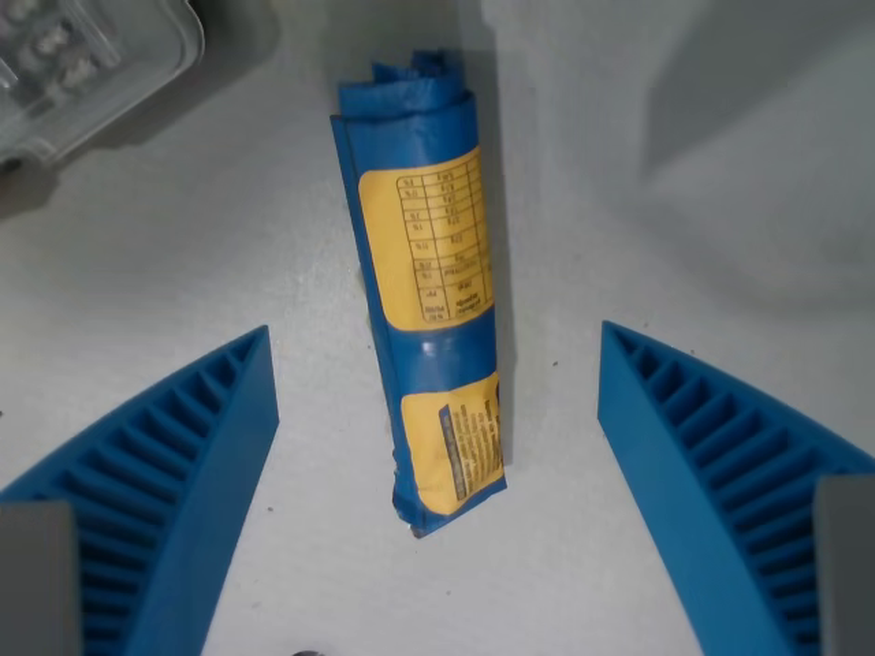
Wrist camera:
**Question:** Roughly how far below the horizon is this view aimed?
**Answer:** Approx. 63°.

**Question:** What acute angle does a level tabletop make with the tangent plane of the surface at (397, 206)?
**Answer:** Approx. 16°.

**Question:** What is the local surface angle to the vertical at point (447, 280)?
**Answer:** Approx. 83°.

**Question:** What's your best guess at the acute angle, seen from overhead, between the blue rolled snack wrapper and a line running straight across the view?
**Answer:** Approx. 84°.

